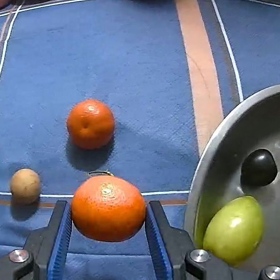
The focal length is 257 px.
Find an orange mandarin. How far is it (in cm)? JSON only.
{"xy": [107, 209], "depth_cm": 10.8}
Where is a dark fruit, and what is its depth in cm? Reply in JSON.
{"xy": [257, 168], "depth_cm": 16.4}
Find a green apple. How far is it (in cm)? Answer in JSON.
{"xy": [233, 230], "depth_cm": 13.8}
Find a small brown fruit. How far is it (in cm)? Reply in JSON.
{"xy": [25, 186], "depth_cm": 18.4}
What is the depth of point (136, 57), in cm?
23.0
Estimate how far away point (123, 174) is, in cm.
19.5
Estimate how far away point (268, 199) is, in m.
0.171
